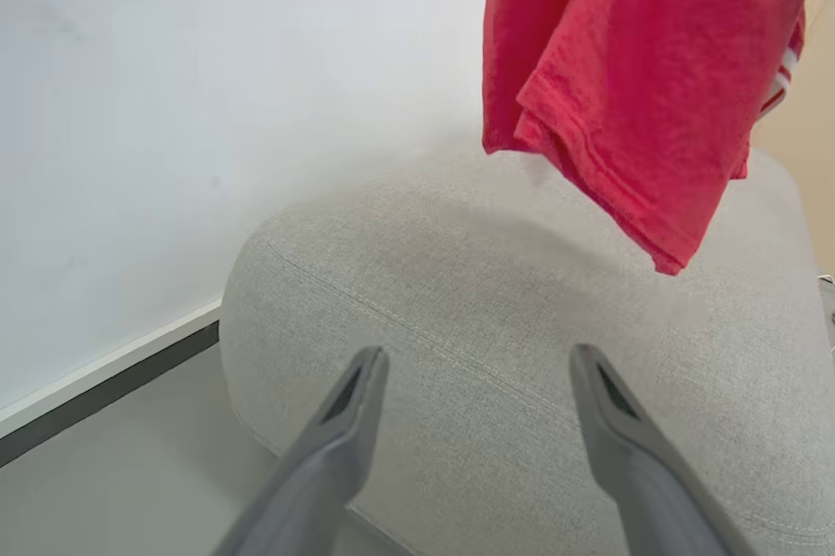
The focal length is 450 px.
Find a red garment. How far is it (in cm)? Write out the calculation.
Pixel: (635, 77)
Opposite edges: (485, 122), (753, 122)
Apparent size = 753 - 485 = 268 px
Actual size ≈ 15.6 cm
Depth = focal length * actual size / apparent size = 450 * 15.6 / 268 = 26.2 cm
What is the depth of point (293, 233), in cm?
39.8
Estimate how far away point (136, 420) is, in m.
0.58
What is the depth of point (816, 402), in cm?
35.3
